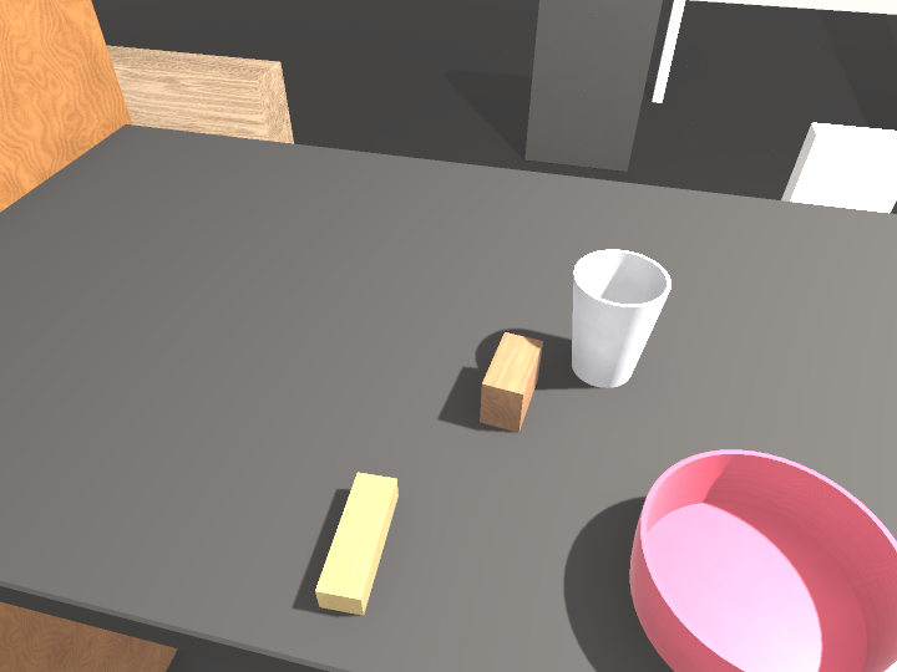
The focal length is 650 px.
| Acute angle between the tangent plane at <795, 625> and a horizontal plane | 0° |
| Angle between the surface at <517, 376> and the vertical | 90° |
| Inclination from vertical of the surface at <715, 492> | 7° |
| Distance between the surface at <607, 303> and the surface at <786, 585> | 7.6 inches |
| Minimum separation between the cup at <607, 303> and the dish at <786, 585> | 3.8 inches |
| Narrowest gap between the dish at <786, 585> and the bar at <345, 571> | 5.6 inches |
